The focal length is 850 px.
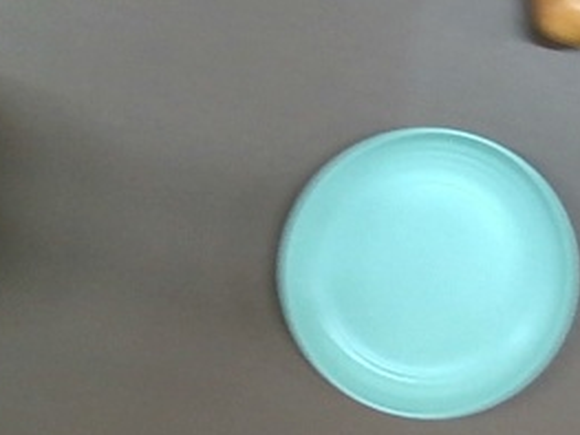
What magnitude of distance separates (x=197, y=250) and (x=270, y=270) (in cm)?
5.2

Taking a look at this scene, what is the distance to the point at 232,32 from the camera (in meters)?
0.59

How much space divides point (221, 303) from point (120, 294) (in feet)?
0.23

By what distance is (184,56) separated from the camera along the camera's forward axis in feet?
1.95

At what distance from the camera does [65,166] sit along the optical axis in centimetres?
61.7

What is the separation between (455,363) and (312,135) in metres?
0.19

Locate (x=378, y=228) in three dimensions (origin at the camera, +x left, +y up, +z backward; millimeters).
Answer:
(-61, -7, -580)

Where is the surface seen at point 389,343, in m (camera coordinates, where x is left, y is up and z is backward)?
(-0.070, -0.087, -0.590)

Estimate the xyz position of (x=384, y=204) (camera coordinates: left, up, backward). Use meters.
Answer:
(-0.065, 0.009, -0.577)

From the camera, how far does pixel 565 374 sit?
584 millimetres

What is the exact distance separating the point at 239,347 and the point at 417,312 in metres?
0.13

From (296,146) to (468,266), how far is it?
14.4 centimetres

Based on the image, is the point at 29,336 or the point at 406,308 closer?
the point at 406,308

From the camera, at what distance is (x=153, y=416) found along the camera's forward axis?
0.63m

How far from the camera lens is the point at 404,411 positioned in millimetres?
585

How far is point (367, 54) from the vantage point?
57.5cm

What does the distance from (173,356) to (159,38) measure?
0.22m

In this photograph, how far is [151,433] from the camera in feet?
2.08

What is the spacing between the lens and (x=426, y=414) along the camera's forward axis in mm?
582
